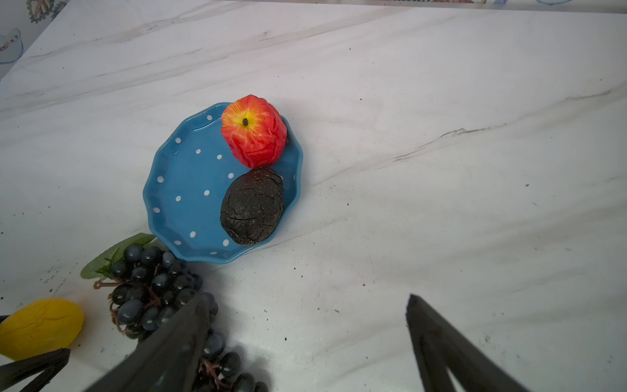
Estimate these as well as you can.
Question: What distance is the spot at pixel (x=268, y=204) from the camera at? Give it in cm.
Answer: Roughly 21 cm

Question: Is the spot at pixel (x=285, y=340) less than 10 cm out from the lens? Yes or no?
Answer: No

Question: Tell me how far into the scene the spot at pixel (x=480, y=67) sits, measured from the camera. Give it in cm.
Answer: Roughly 30 cm

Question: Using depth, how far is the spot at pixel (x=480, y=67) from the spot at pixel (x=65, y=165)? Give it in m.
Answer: Roughly 0.61 m

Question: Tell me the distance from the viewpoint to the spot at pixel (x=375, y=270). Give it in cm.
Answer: Roughly 23 cm

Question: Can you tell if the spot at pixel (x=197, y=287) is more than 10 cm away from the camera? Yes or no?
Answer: Yes

